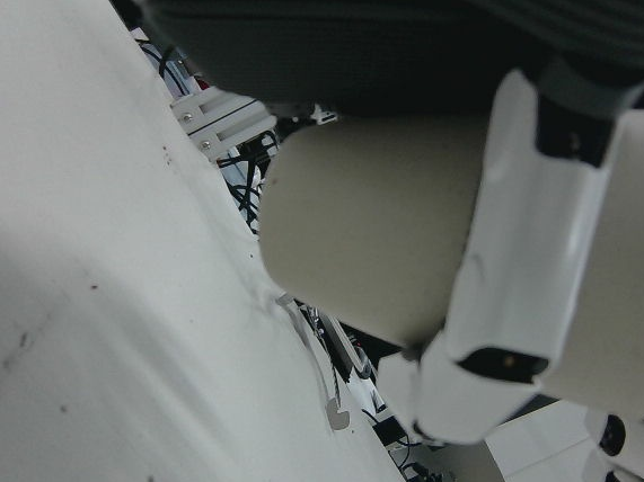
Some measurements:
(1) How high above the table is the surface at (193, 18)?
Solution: The surface at (193, 18) is 12.2 centimetres above the table.
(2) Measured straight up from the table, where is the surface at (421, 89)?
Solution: Measured up from the table, the surface at (421, 89) is at 15.1 centimetres.
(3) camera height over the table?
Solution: The camera is 13.3 centimetres above the table.
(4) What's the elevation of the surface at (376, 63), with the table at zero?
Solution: Relative to the table, the height of the surface at (376, 63) is 14.5 centimetres.
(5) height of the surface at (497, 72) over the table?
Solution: Relative to the table, the height of the surface at (497, 72) is 16.3 centimetres.
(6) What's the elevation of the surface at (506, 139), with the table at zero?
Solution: The surface at (506, 139) is 15.6 centimetres above the table.
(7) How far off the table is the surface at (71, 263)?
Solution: Relative to the table, the height of the surface at (71, 263) is 0.0 centimetres.
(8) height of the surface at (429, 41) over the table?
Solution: The surface at (429, 41) is 15.3 centimetres above the table.
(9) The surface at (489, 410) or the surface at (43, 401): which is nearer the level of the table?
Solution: The one that's lower is the surface at (43, 401).
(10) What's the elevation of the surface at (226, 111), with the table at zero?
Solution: Measured up from the table, the surface at (226, 111) is at 5.0 centimetres.
